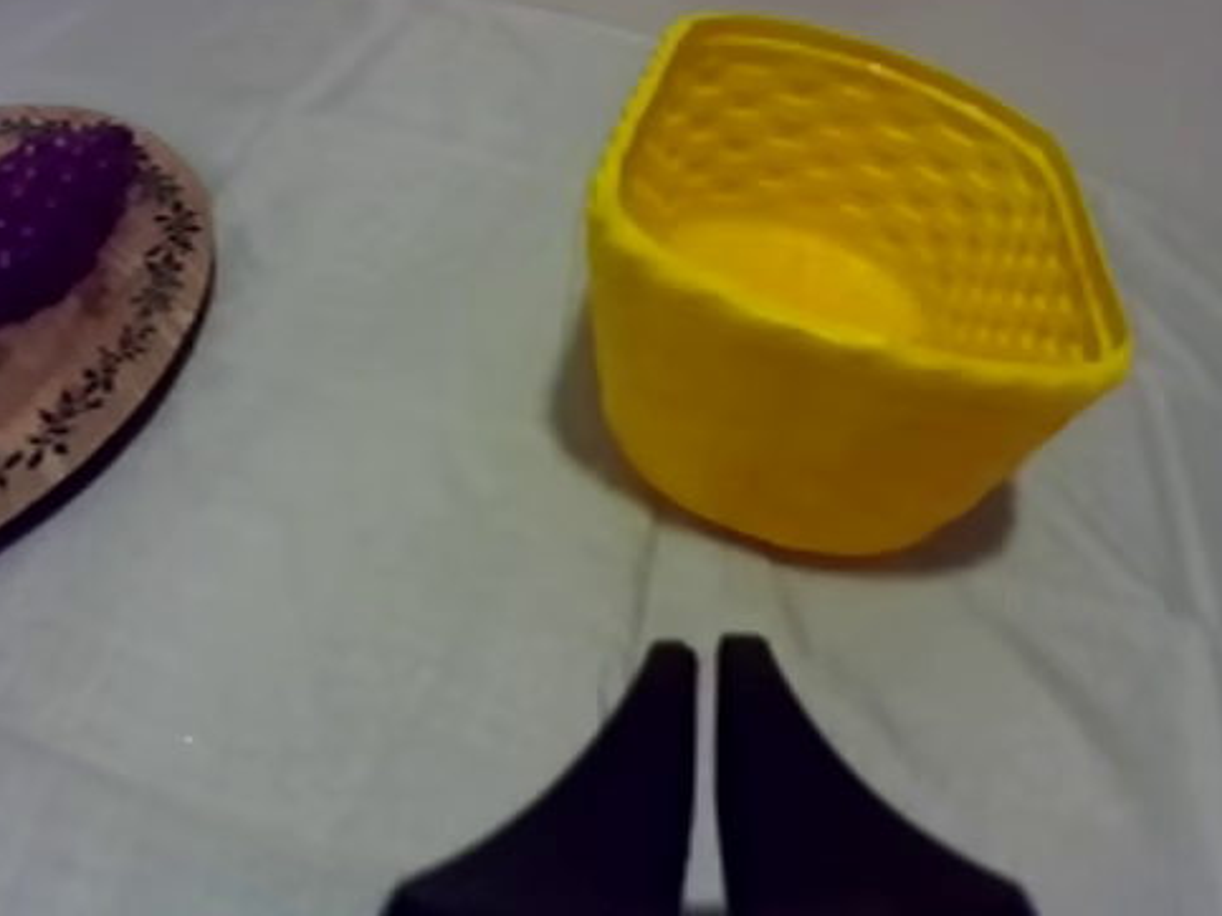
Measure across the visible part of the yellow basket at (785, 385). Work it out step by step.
Actual size ≈ 15.8 cm
Edge pixels: (592, 199), (1085, 404)
Apparent size = √((1085 − 592)² + (404 − 199)²) = 534 px
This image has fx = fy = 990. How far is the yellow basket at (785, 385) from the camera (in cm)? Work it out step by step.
Depth = focal length × actual size / apparent size = 990 × 15.8 / 534 = 29.3 cm
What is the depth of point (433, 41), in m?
0.527
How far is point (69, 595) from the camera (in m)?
0.252
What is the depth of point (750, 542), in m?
0.344
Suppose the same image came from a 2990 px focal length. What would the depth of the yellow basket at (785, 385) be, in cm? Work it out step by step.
Depth = focal length × actual size / apparent size = 2990 × 15.8 / 534 = 88.5 cm
